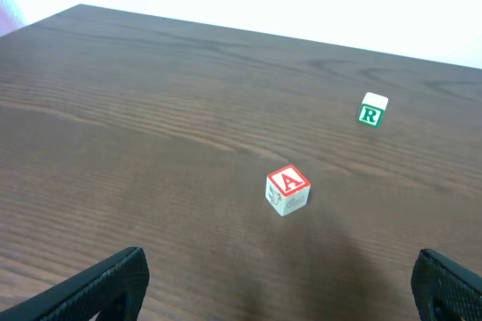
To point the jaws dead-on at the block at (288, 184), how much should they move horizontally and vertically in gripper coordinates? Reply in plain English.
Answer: The alignment correction needed for the block at (288, 184) in the gripper's own frame is 10 millimetres right and 62 millimetres down.
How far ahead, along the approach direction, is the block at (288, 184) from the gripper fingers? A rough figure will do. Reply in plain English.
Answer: The axial distance from the jaws to the block at (288, 184) is 155 millimetres.
